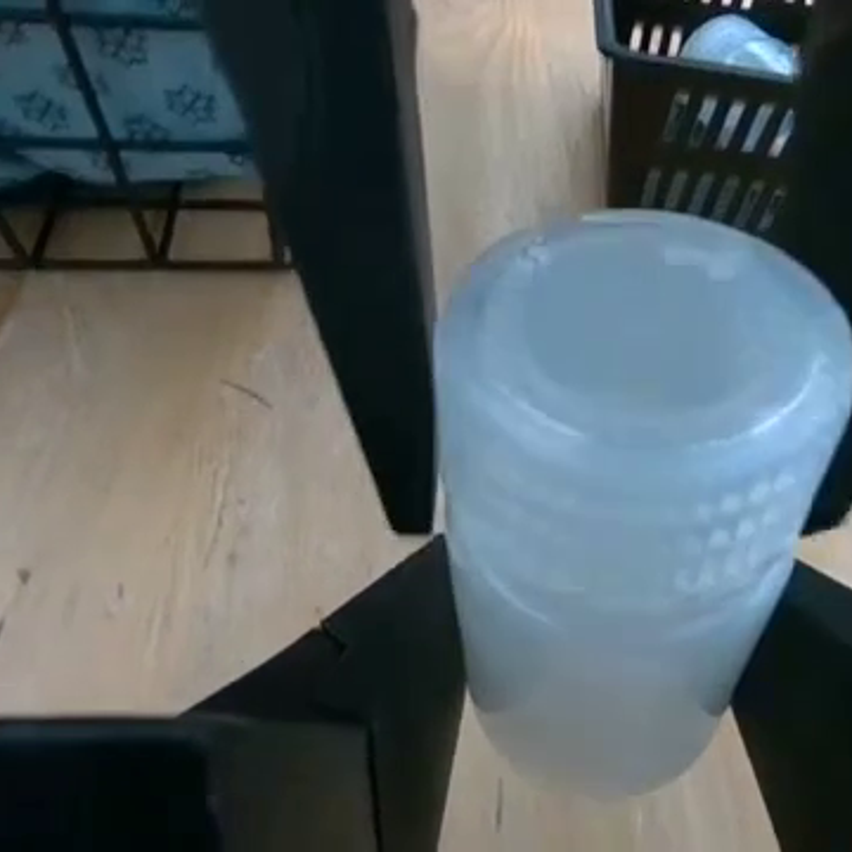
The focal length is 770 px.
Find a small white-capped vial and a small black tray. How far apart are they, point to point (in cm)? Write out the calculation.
Small white-capped vial: at (640, 476), depth ~ 5.5 cm
Small black tray: at (699, 143), depth ~ 19.4 cm
Offset in the image plane ~ 8.5 cm
Depth offset = 19.4 - 5.5 = 13.9 cm
Distance = sqrt(offset in the image plane**2 + depth offset**2) = sqrt(8.5**2 + 13.9**2) = 16.3 cm
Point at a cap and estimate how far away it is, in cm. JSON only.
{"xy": [633, 521], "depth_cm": 5.7}
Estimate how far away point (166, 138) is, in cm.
15.0
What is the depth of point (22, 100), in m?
0.142
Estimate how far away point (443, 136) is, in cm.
24.4
